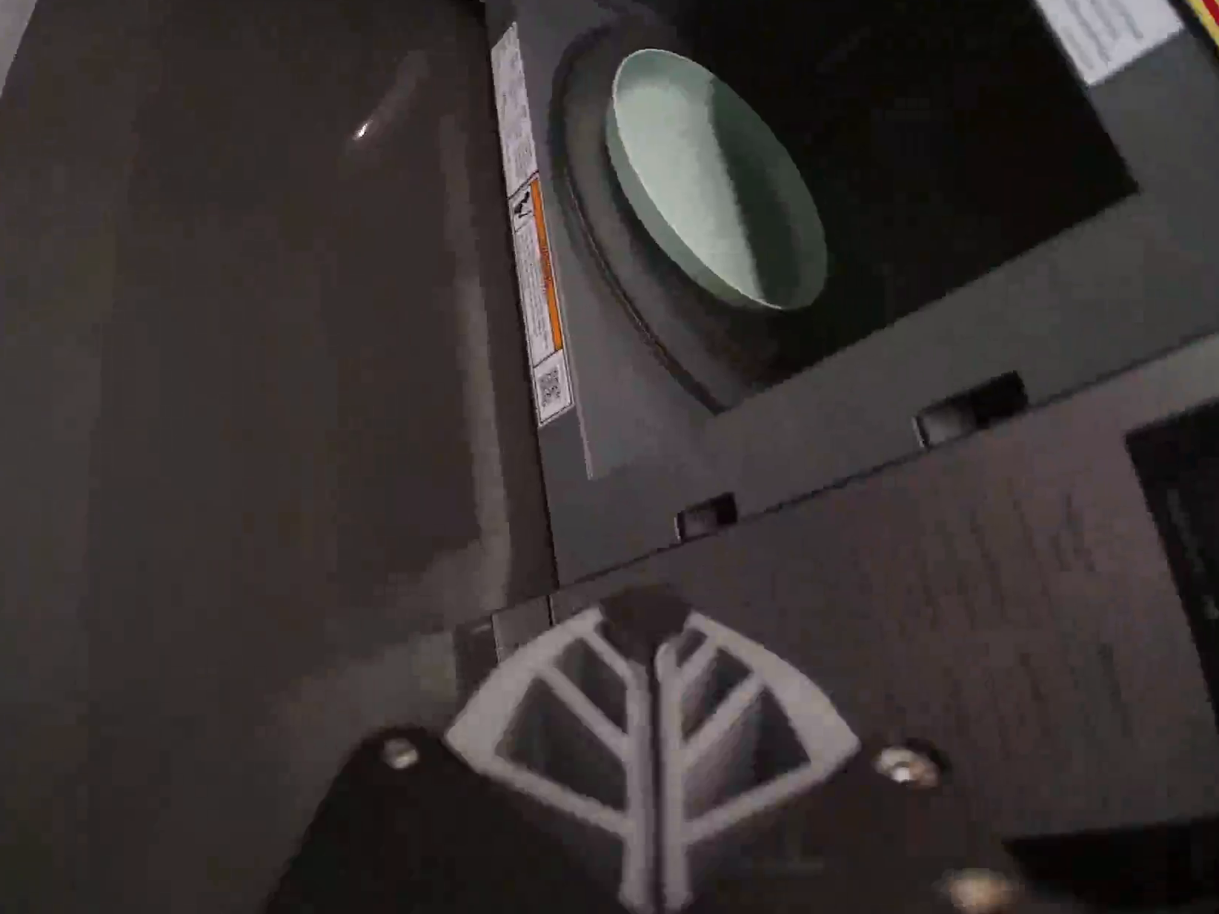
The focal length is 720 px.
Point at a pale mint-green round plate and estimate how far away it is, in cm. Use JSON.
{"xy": [706, 176], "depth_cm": 44.0}
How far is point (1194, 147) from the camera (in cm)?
15.5
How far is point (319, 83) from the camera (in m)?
0.354
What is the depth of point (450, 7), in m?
0.442
